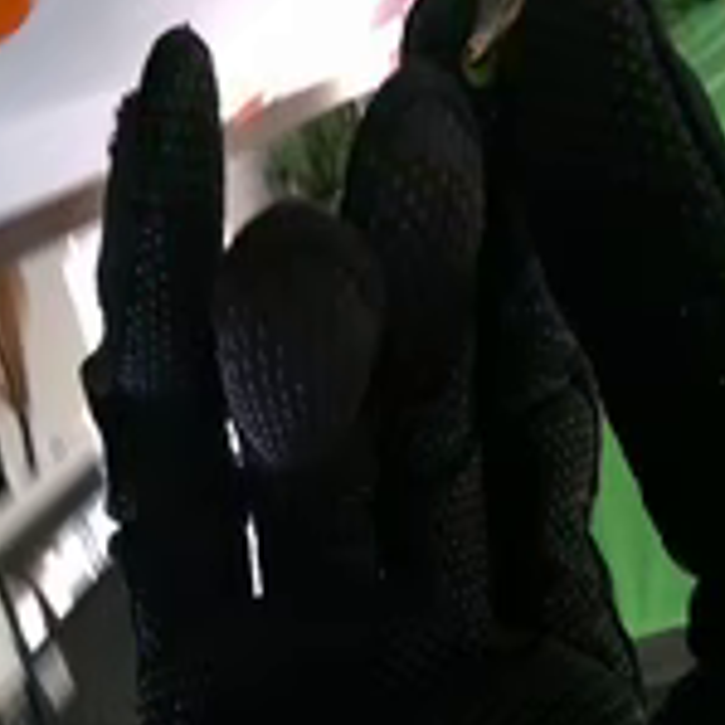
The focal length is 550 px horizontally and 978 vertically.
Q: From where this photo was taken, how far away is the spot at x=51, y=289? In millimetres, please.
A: 1792
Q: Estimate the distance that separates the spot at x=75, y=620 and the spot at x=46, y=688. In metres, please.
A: 0.055
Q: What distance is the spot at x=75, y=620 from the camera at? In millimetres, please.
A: 708
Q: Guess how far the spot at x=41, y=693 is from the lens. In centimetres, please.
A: 65.6
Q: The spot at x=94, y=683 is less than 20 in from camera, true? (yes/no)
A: no
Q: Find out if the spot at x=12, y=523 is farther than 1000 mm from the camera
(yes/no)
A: no
